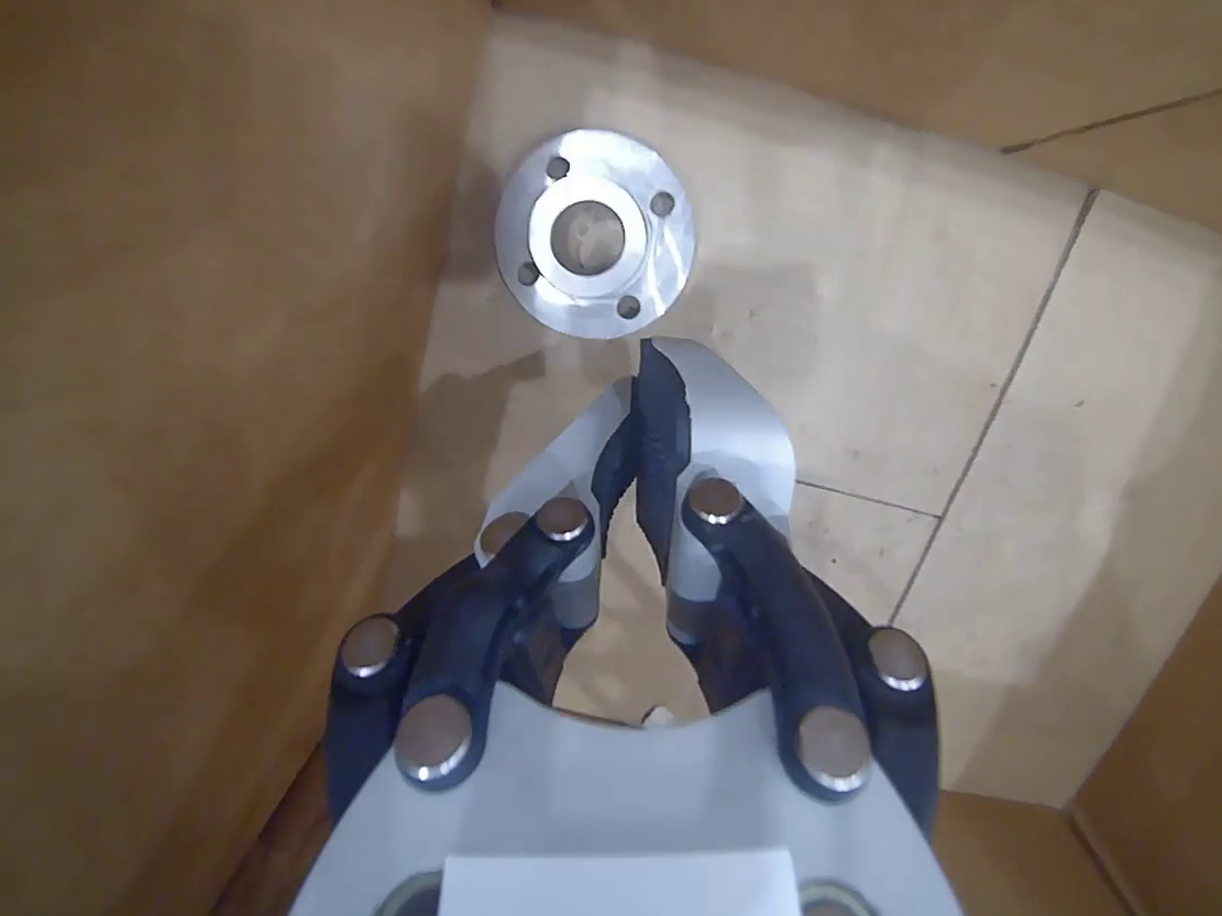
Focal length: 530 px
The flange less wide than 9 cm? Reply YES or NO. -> YES.
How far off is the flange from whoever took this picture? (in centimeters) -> In this image, the depth of the flange is roughly 15.4 cm.
